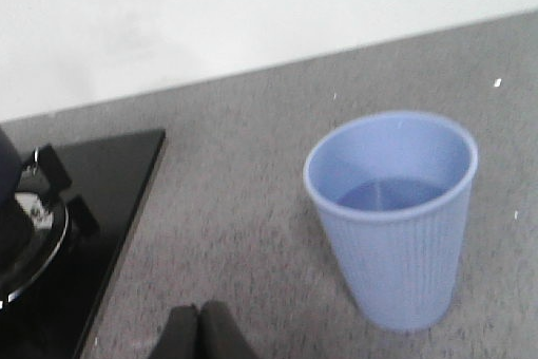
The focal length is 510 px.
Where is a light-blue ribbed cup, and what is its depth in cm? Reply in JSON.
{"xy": [388, 176], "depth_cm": 30.6}
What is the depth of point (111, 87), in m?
0.668
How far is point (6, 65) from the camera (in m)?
0.669
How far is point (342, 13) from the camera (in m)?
0.557
